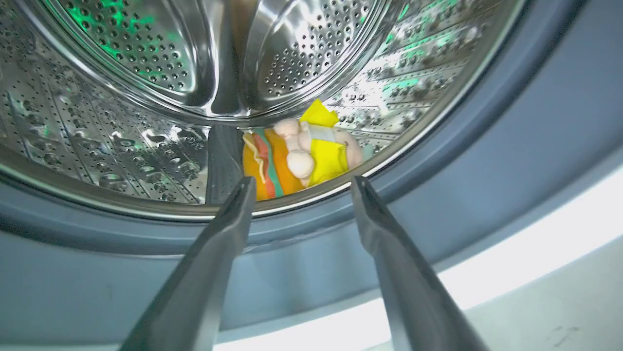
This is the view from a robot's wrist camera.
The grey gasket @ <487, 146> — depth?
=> 145mm.
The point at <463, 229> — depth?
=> 145mm.
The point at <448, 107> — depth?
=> 172mm.
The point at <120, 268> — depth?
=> 137mm.
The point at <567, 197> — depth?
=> 111mm.
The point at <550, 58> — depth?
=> 112mm.
